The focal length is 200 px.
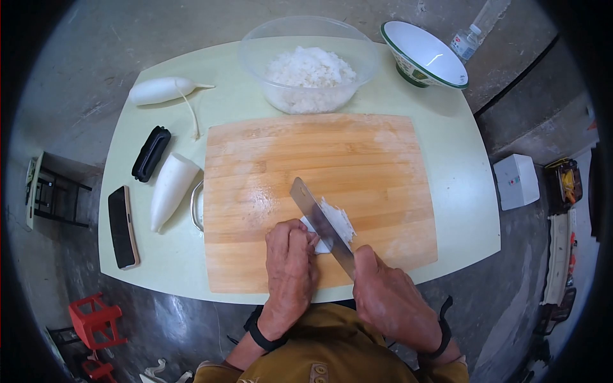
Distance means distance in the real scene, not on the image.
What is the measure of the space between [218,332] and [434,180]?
1204 millimetres

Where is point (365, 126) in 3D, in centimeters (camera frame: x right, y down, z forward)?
(10.4, -11.5, 31.7)

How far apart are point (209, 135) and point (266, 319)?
0.306 meters

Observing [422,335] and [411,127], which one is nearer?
[422,335]

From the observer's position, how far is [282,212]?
0.911 feet

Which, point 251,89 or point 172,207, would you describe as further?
point 251,89

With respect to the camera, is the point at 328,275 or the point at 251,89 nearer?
the point at 328,275

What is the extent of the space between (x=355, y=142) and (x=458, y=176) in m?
0.248

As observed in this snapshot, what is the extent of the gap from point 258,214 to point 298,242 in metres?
0.088

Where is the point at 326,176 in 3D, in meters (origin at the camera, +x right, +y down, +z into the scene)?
(0.033, -0.024, 0.293)

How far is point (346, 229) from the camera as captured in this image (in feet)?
0.882

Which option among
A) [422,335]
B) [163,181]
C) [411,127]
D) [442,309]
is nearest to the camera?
[422,335]

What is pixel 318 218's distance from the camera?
26.9 cm

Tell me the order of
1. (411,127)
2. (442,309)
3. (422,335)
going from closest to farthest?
(422,335) < (442,309) < (411,127)

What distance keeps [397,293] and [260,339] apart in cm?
19.3

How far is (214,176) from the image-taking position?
0.288 metres

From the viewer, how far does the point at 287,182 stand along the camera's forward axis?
0.945 ft

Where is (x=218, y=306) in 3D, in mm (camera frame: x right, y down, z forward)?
(-474, 624, 870)

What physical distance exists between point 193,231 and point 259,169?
0.151 metres

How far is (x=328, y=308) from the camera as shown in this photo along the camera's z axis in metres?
0.352

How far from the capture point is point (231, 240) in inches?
10.52

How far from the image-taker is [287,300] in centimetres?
21.1

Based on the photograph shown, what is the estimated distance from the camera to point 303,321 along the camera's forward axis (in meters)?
0.325
